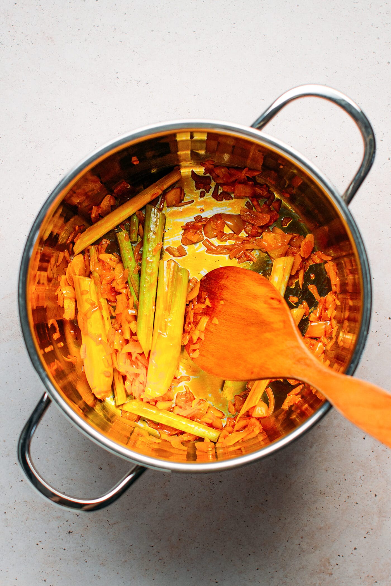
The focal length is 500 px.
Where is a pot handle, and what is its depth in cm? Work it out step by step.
Position in the image: (49, 489)
Edges: (20, 436), (110, 504)
Apparent size = sqrt((110 - 20)^2 + (504 - 436)^2) = 113 px
Real size: about 7.4 cm
Distance = focal length * real size / apparent size = 500 * 7.4 / 113 = 32.7 cm
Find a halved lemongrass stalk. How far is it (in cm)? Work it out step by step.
Position in the image: (149, 275)
Edges: (145, 355), (155, 207)
Apparent size = sqrt((155 - 145)^2 + (355 - 207)^2) = 148 px
Real size: about 12.0 cm
Distance = focal length * real size / apparent size = 500 * 12.0 / 148 = 40.5 cm
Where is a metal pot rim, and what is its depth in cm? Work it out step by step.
Position in the image: (162, 131)
Edges: (132, 459), (247, 127)
Apparent size = sqrt((247 - 132)^2 + (459 - 127)^2) = 351 px
Real size: about 22.5 cm
Distance = focal length * real size / apparent size = 500 * 22.5 / 351 = 32.1 cm
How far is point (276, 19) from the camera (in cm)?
40.7
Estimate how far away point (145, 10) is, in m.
0.41
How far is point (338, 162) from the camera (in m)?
0.41
